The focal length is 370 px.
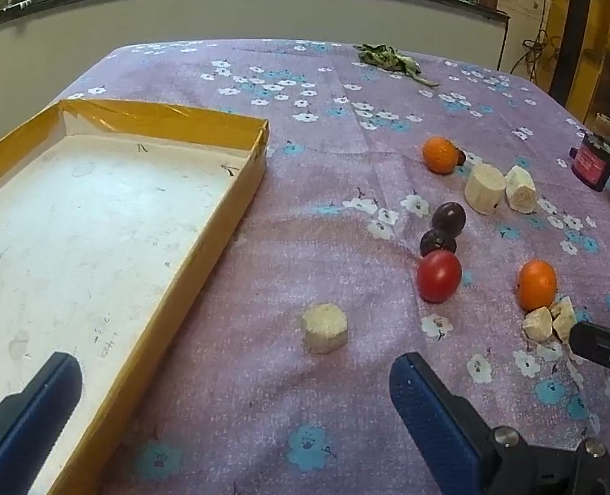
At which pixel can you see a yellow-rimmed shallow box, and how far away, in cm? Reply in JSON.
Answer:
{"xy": [142, 115], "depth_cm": 30.9}

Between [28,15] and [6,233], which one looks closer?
[6,233]

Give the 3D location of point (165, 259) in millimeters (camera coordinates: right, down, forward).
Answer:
(-88, 8, 226)

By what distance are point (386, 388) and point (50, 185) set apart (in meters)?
0.30

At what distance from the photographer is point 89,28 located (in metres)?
1.02

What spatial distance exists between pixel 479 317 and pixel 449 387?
0.06 m

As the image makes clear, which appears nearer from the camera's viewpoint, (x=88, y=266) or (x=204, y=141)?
(x=88, y=266)

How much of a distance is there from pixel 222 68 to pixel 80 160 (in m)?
0.27

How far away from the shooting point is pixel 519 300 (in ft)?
0.75

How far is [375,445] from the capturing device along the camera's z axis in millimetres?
159

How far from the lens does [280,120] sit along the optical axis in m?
0.38

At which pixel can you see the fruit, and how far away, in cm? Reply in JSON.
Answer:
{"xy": [325, 326], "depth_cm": 18.8}

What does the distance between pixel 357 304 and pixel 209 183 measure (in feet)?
0.51

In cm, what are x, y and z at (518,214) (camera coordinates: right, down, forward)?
(20.2, -3.0, 30.8)

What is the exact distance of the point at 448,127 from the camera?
1.380 feet

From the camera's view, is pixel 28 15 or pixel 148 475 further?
pixel 28 15

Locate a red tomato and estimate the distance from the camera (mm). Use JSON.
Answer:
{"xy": [438, 276], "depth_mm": 214}

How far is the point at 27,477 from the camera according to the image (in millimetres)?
56

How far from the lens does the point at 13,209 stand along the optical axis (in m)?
0.24

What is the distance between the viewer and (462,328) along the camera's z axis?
213mm
